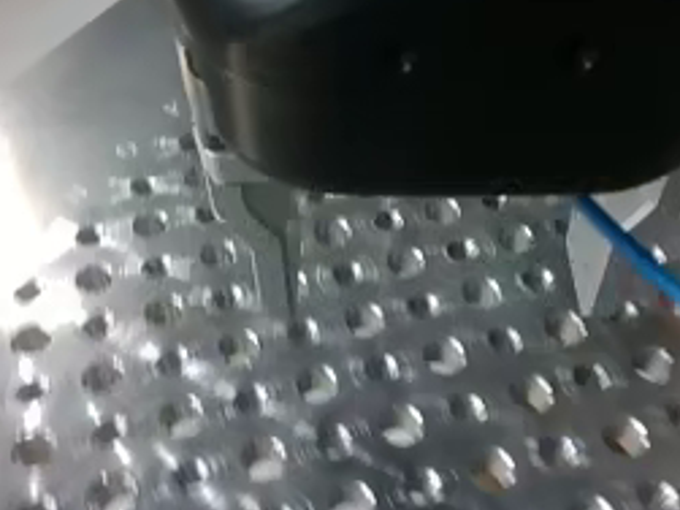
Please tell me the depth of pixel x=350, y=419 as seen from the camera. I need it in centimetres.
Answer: around 16.8 cm
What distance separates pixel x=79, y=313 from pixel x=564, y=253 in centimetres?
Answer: around 11.3 cm
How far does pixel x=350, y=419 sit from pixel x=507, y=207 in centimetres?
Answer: around 7.1 cm
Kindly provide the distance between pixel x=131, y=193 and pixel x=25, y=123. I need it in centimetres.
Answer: around 4.3 cm
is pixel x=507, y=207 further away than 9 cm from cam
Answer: yep
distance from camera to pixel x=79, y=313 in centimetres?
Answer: around 18.7 cm
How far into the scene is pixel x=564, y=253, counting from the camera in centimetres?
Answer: around 19.6 cm
